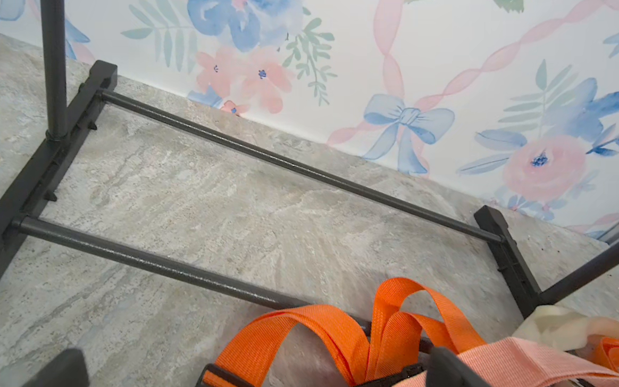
Question: From the camera, how far is pixel (271, 163)? I need it in cm.
Answer: ~45.6 cm

Question: Pixel (519, 165) and pixel (56, 134): distance? I need it in cm.
Answer: ~69.0 cm

Question: Depth estimate for pixel (602, 183), please. I need it in cm.
Answer: ~70.8 cm

Question: Order pixel (379, 299) and pixel (519, 165) by distance to the camera: which is closest?
Answer: pixel (379, 299)

Question: what is distance of pixel (94, 178) to the camera
I need it in cm.
Answer: ~32.6 cm

